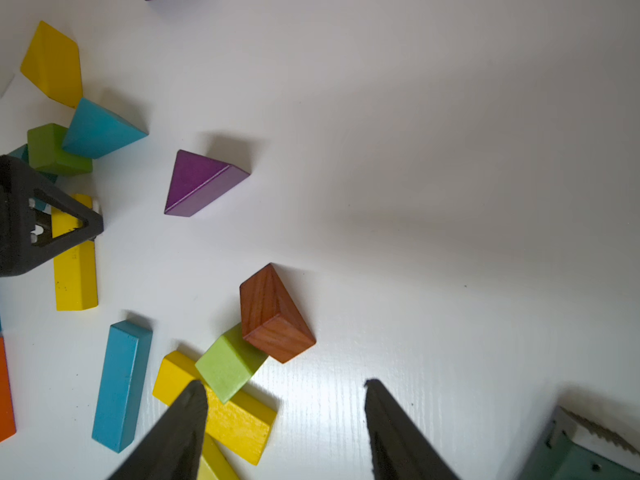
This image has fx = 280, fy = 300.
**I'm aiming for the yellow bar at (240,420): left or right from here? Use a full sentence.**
With respect to the fingers, the yellow bar at (240,420) is located on the left.

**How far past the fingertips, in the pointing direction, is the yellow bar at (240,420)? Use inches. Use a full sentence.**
To be level with the yellow bar at (240,420), the gripper must still advance 2.0 inches.

